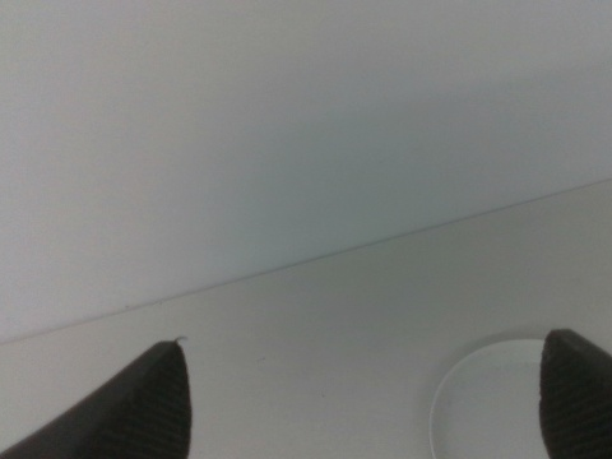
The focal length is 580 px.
Operator: how much do we translate the arm in the plane at right angles to the fingers to target the white bowl seen at x=487, y=402
1: 118 mm left, 253 mm down 2: 118 mm right, 253 mm down 3: 118 mm right, 253 mm up 4: 118 mm left, 253 mm up
Robot: 2
Operator: Need depth of the white bowl seen at x=487, y=402 from the camera.
1: 501 mm 2: 1760 mm 3: 939 mm 4: 267 mm
Robot: 1
